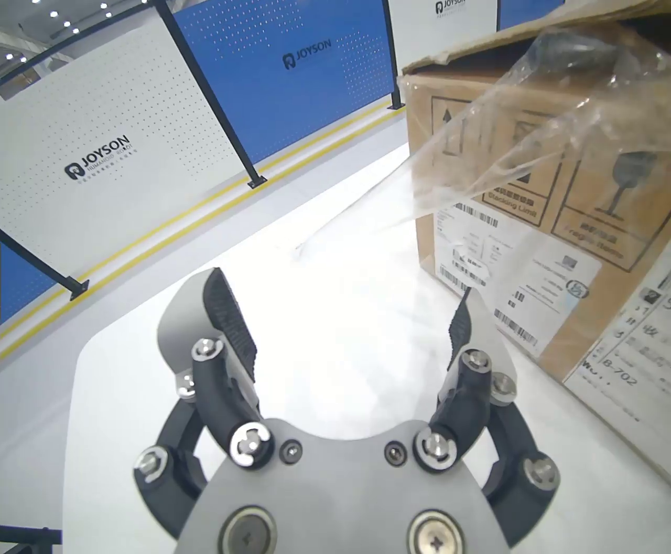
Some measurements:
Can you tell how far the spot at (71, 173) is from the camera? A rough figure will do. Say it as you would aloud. One hundred thirty-five centimetres
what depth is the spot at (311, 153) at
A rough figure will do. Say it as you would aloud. Two hundred two centimetres
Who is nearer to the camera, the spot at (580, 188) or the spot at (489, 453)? The spot at (580, 188)
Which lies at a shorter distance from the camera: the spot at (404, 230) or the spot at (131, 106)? The spot at (404, 230)
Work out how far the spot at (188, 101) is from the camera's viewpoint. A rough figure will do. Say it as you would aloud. One hundred forty-nine centimetres
